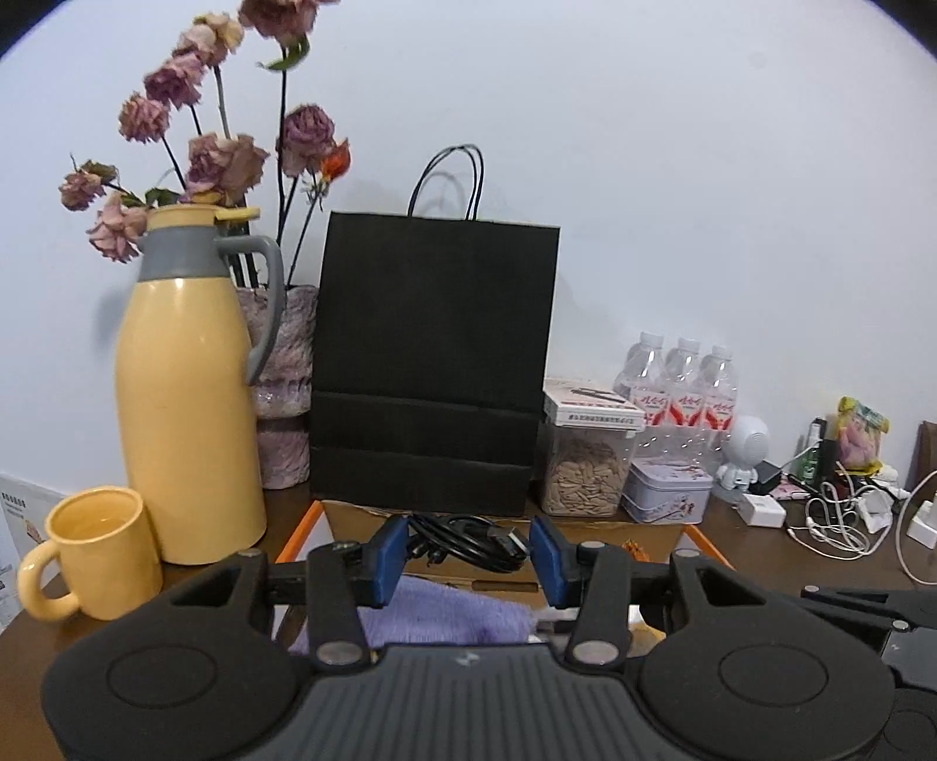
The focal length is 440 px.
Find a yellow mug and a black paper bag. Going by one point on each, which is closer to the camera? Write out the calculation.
Yellow mug: at (118, 585), depth ≈ 23.4 cm
Black paper bag: at (434, 315), depth ≈ 45.0 cm
Compare the depths: 23.4 < 45.0
Answer: yellow mug
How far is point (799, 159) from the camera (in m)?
0.49
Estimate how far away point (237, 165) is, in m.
0.31
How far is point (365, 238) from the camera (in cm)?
42.8
